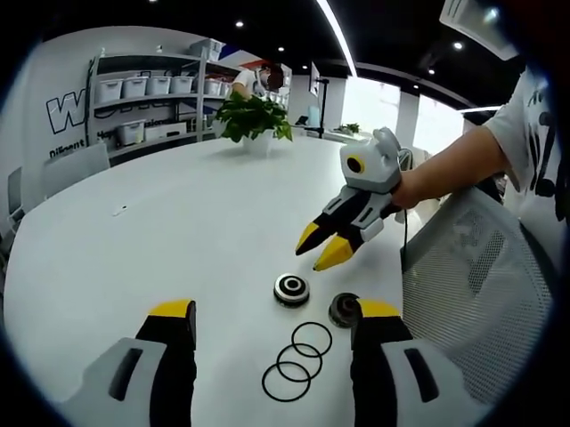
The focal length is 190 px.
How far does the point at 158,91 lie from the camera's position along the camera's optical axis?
1419 millimetres

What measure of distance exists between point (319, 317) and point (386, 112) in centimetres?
579.1

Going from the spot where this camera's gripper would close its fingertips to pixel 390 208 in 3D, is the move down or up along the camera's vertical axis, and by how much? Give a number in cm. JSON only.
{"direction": "up", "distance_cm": 7.0}

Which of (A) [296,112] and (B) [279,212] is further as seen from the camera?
(A) [296,112]

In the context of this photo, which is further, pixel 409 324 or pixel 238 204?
pixel 238 204

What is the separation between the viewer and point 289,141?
1.34 meters

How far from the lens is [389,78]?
3.53 metres

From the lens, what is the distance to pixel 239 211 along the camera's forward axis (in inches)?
15.19

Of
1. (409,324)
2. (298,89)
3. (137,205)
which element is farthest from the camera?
(298,89)

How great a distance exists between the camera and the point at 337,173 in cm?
70.8

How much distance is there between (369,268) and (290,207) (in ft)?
0.71

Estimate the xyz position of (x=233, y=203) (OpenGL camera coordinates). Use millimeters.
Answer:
(-105, 30, -414)

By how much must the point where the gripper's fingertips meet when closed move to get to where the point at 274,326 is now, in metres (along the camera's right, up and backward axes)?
(-0.010, -0.061, -0.064)

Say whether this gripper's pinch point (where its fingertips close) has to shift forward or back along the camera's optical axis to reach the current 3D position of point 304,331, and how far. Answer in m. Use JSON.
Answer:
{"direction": "forward", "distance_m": 0.061}

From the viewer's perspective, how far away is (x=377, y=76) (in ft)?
12.05

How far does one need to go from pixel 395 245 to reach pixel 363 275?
0.13 meters

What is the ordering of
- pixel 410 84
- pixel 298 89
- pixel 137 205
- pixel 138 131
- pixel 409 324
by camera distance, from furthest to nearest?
1. pixel 298 89
2. pixel 410 84
3. pixel 138 131
4. pixel 137 205
5. pixel 409 324

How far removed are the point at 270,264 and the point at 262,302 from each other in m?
0.07

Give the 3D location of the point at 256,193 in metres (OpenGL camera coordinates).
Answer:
(-0.061, 0.058, -0.469)

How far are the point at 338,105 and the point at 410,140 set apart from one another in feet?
7.59

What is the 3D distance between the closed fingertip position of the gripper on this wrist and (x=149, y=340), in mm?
87

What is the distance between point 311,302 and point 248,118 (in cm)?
76.0

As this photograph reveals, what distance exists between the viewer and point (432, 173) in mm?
225

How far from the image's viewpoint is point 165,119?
2.17 meters

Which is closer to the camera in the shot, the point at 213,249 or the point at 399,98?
the point at 213,249

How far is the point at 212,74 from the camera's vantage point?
2.40 m

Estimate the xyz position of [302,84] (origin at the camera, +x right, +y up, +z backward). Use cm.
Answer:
(66.2, 399.8, -464.8)
